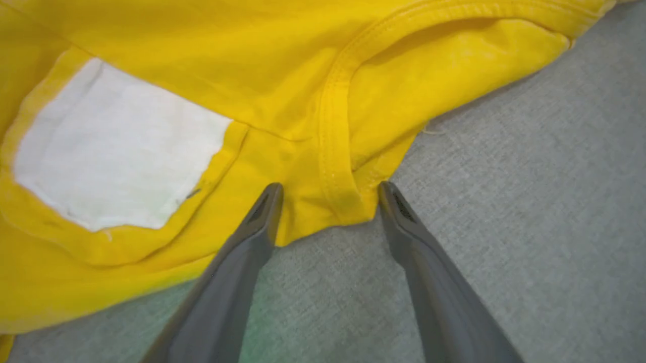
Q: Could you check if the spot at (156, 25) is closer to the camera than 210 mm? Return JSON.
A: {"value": true}
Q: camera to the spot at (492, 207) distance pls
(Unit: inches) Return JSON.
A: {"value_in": 3.9}
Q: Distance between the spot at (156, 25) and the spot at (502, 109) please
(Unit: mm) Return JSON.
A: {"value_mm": 177}
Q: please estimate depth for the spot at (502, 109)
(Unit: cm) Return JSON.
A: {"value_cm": 11.4}
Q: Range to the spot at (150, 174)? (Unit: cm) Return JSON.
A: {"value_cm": 11.7}
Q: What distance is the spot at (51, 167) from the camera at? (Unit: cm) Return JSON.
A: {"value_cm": 11.1}
